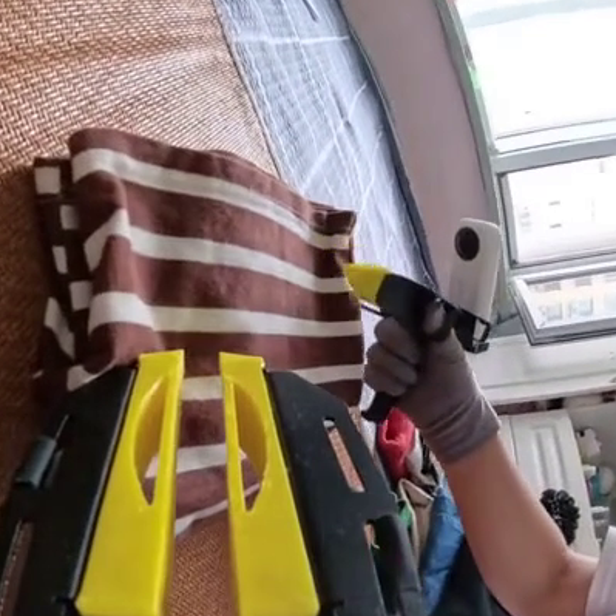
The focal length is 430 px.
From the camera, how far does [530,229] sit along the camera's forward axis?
9.731ft

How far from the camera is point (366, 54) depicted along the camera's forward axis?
7.028ft

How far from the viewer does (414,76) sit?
2225 mm

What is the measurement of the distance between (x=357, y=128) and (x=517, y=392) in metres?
1.71

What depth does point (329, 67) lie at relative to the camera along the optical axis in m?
1.24

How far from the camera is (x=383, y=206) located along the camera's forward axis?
5.613ft

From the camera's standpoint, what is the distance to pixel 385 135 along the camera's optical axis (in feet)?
7.67

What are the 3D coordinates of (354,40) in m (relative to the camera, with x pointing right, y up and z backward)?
(0.302, 1.389, -2.078)

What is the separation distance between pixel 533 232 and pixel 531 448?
1605mm

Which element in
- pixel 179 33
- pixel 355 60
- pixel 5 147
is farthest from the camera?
pixel 355 60

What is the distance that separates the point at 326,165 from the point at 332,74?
1.760ft

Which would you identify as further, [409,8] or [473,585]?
[409,8]

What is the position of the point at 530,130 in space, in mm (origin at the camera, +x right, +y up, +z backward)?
(1476, 1144, -2571)

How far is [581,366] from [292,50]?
2.29 m

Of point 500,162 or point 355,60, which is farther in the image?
point 500,162

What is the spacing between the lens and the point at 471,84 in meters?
2.20

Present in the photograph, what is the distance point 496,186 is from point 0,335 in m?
2.92

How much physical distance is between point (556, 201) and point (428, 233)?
100.4cm

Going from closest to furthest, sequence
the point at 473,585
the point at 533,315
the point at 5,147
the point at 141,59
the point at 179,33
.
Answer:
the point at 5,147
the point at 141,59
the point at 179,33
the point at 473,585
the point at 533,315

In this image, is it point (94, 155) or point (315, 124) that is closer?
point (94, 155)

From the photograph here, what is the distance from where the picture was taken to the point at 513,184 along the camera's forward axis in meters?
2.79

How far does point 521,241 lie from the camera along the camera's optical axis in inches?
119.59

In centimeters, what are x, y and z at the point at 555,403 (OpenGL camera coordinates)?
(142.2, -49.2, -226.1)
